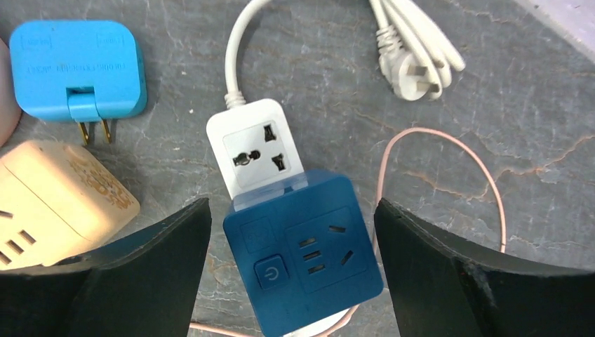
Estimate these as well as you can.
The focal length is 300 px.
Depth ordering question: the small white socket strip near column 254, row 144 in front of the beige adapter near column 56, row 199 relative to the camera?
No.
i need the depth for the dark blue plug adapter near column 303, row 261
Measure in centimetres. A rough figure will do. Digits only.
13
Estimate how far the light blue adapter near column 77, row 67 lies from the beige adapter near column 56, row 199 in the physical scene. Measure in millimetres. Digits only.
83
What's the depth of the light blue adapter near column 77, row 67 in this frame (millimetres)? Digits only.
174
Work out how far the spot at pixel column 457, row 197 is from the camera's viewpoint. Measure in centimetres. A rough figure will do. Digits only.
26
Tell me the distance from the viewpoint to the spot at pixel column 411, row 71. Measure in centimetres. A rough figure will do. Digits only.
21
